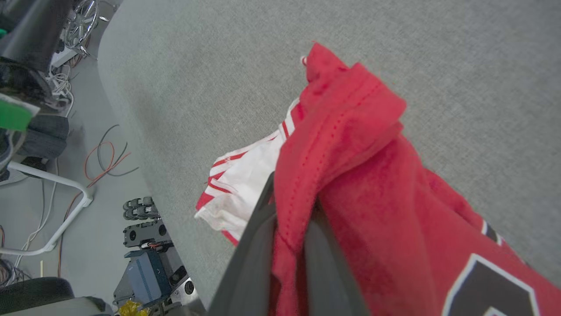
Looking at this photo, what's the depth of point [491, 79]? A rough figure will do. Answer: The depth is 0.13m.
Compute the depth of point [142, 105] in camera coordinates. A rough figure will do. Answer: Looks like 0.30m.
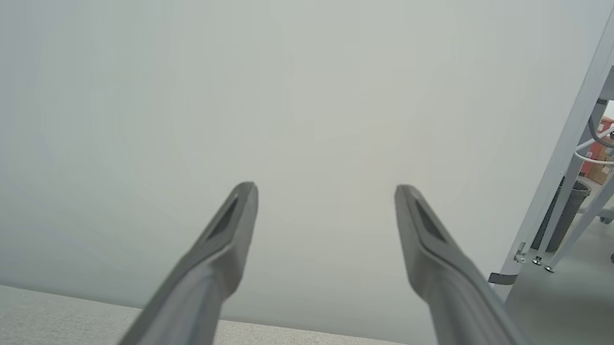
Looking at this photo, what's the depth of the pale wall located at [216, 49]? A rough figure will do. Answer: The depth is 0.44m.
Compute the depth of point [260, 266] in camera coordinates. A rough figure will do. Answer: Looks like 0.55m.
